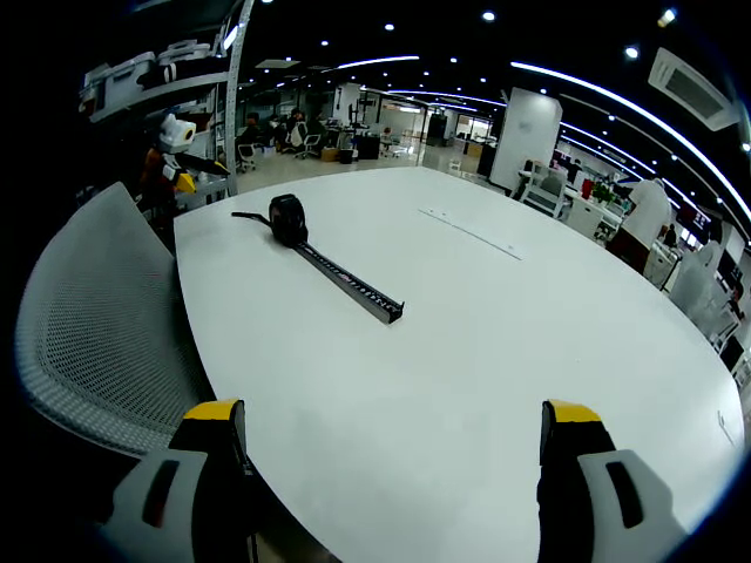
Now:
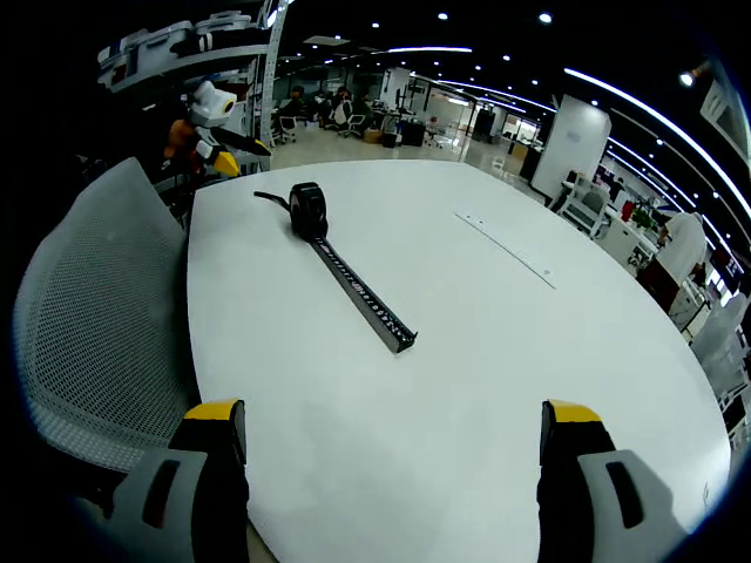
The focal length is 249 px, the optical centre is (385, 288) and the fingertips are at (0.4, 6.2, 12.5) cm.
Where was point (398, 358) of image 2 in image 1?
[390, 328]
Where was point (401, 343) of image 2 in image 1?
[392, 313]
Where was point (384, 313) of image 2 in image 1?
[371, 293]
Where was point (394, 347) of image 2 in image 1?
[386, 319]
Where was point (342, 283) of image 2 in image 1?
[329, 276]
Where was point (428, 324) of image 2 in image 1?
[412, 299]
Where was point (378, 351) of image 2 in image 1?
[370, 325]
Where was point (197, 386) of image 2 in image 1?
[207, 381]
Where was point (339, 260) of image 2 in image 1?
[323, 258]
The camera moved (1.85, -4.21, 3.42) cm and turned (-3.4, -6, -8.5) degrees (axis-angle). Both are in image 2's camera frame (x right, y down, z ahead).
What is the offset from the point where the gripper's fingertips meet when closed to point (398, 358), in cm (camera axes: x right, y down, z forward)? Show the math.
Same point in image 1: (390, 328)
Lens distortion: small
With the camera's turn undone = (390, 328) rotated by (3.4, 6, 8.5) degrees = (411, 315)
Disparity in y = 315 − 358 = -43 px
Pixels from centre = 315 − 288 = 27 px
Depth = (focal length × move down − pixels from centre × move ahead) / disparity = (249 × (-4.21) − 27 × 3.42) / (-43) = (-1048.29 − 92.34) / (-43) = -1140.63 / (-43) = 26.5 cm
Right of the camera ≈ 1.4 cm
Down from the camera ≈ 7.6 cm
Offset = (right, down, depth) − fingertips = (1.4, 7.6, 26.5) − (0.4, 6.2, 12.5) = (1.0, 1.4, 14.0) cm
Would the fingertips close on that exact spot? no
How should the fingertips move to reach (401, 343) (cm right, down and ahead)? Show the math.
Same point in image 1: (392, 313)
Lens distortion: small
With the camera's turn undone = (392, 313) rotated by (3.4, 6, 8.5) degrees = (415, 301)
Disparity in y = 301 − 343 = -42 px
Pixels from centre = 301 − 288 = 13 px
Depth = (focal length × move down − pixels from centre × move ahead) / disparity = (249 × (-4.21) − 13 × 3.42) / (-42) = (-1048.29 − 44.46) / (-42) = -1092.75 / (-42) = 26.0 cm
Right of the camera = (x − centre x) × depth / focal length = (401 − 385) × 26.0 / 249 = 1.7 cm
Down from the camera = (y − centre y) × depth / focal length = (343 − 288) × 26.0 / 249 = 5.7 cm
Offset = (right, down, depth) − fingertips = (1.7, 5.7, 26.0) − (0.4, 6.2, 12.5) = (1.3, -0.5, 13.5) cm
Would the fingertips close on that exact spot? no
